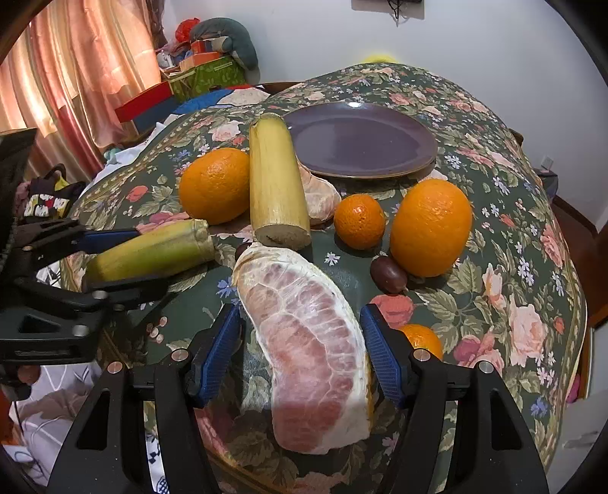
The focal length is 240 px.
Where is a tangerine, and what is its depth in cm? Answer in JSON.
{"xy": [359, 220], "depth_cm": 14.3}
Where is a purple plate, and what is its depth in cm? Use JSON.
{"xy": [360, 141], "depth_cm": 24.6}
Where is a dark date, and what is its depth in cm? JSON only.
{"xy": [387, 273], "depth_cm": 13.6}
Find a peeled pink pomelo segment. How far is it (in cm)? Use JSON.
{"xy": [308, 342], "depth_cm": 10.2}
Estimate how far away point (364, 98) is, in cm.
36.2
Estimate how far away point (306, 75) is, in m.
1.274
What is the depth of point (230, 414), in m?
0.094
